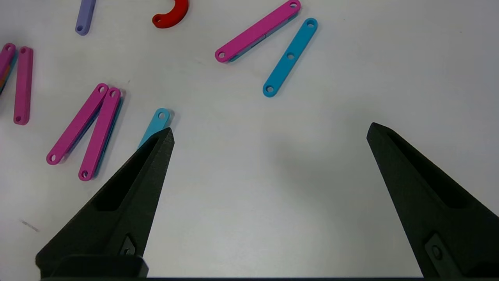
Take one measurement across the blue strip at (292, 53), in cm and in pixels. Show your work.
True size ~ 12.0 cm
Endpoints: (265, 96), (315, 19)
Apparent size = sqrt((315 - 265)**2 + (96 - 19)**2) = 92 px
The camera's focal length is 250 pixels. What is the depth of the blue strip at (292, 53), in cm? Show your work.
Depth = focal length * true size / apparent size = 250 * 12.0 / 92 = 32.6 cm
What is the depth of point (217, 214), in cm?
29.6
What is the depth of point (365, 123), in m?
0.292
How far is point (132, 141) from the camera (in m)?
0.335
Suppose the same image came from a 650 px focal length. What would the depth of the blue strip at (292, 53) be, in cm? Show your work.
Depth = focal length * true size / apparent size = 650 * 12.0 / 92 = 84.8 cm
